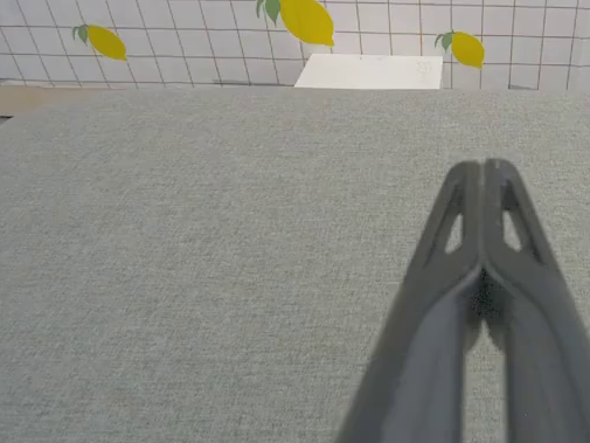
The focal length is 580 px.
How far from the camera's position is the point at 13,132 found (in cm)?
48.3

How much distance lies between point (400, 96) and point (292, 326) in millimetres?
217

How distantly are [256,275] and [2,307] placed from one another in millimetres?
118

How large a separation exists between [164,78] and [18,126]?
2.027 ft

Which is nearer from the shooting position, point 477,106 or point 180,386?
point 180,386

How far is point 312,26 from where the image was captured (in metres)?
0.931

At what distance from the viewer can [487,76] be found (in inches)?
35.75

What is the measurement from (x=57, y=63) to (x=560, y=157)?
100.6cm

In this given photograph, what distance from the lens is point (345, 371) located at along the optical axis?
0.245 m

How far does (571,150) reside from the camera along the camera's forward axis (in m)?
0.325

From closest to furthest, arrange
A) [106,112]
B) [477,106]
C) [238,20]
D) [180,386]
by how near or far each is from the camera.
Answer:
[180,386]
[477,106]
[106,112]
[238,20]

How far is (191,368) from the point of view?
26.3 centimetres

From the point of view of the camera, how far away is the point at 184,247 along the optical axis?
1.056 feet

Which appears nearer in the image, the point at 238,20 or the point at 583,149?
the point at 583,149

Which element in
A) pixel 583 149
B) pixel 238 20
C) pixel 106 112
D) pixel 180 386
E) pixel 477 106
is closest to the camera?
pixel 180 386

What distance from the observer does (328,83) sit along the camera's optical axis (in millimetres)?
899

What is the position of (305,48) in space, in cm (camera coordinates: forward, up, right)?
(96.4, 29.1, 1.3)

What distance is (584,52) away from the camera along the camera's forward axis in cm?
83.1

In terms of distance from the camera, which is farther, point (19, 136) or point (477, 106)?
point (19, 136)

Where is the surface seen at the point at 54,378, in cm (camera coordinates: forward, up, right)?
(27.7, -6.2, -9.5)

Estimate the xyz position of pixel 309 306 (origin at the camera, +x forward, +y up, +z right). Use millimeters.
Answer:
(274, -38, 7)

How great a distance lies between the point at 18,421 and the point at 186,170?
6.35 inches

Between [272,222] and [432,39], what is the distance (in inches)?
26.76
